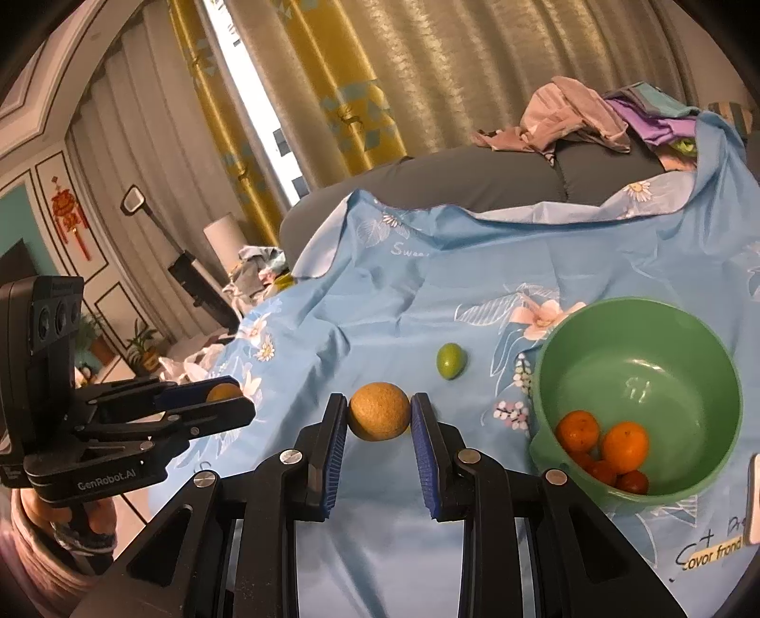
A person stands in front of the camera, facing it. Which of their hands, left or right, is farther from the bowl @ (611, 372)?
[A] right
[B] left
=> [A]
Which would a lidar pulse from the camera bounce back from sooner: the yellow-green fruit @ (378, 408) or the green oval fruit @ (452, 359)?
[A] the green oval fruit
[B] the yellow-green fruit
=> [B]
If you stood opposite the camera facing the lens, which side is the bowl @ (611, 372) on, right or left?
[A] right
[B] left
=> [B]
